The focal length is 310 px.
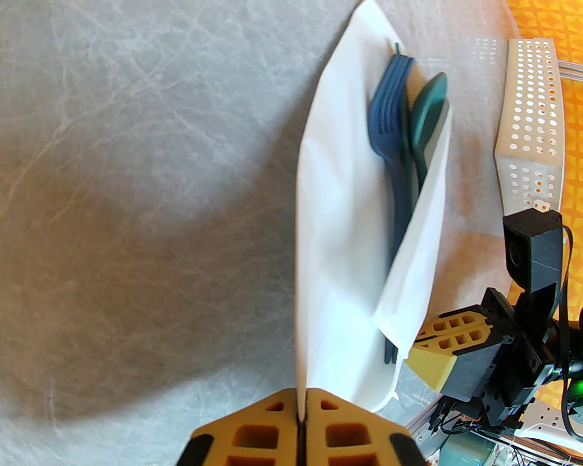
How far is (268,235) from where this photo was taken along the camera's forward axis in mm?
104

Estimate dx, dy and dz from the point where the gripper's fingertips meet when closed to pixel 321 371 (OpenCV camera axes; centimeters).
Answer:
(1.9, 1.4, 4.2)

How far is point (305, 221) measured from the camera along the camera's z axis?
10.9cm

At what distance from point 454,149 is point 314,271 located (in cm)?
14.7

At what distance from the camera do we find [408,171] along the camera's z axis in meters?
0.136

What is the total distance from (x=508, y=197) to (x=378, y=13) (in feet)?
0.939

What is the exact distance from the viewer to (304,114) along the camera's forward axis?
0.100 m

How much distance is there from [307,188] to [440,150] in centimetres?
6.9

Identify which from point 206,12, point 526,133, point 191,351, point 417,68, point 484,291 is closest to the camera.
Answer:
point 206,12

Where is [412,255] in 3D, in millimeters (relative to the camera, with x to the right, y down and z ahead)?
(52, 5, 124)

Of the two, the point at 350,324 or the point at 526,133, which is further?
the point at 526,133

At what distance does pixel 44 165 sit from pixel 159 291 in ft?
0.165

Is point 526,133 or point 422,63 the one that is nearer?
point 422,63

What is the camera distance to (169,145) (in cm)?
7.5

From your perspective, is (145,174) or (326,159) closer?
(145,174)

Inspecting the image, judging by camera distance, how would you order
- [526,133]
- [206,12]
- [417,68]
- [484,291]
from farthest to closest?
[484,291] → [526,133] → [417,68] → [206,12]

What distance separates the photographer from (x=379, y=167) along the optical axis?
0.130 metres

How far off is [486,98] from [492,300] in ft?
0.618

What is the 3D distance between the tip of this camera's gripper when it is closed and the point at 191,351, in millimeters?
30

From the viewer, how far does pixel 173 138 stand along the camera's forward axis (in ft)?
0.247

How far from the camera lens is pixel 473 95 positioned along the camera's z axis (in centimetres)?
19.7

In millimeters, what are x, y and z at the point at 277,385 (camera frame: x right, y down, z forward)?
(-6, 64, 128)

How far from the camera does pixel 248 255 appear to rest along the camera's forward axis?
0.332 ft

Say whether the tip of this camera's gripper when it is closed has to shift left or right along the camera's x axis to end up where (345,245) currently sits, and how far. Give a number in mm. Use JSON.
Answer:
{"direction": "right", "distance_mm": 27}

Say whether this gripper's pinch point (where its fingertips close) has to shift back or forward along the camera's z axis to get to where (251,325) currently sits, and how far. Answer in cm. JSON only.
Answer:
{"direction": "forward", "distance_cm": 1.8}

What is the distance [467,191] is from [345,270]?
6.24 inches

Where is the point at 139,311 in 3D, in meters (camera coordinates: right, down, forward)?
(-0.045, 0.020, 0.081)
